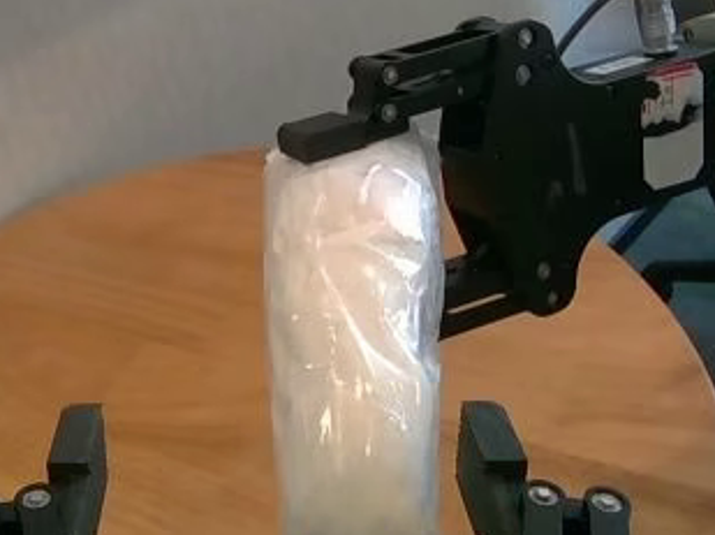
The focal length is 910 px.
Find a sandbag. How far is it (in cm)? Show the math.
Position in the image: (357, 371)
Edges: (269, 367), (440, 367)
Size in the image = 440 - 269 = 171 px
True size ≈ 3.8 cm
Depth = focal length × true size / size in the image = 910 × 3.8 / 171 = 20.2 cm
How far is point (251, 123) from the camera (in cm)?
94.9
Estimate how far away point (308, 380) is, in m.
0.196
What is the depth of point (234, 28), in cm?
89.7
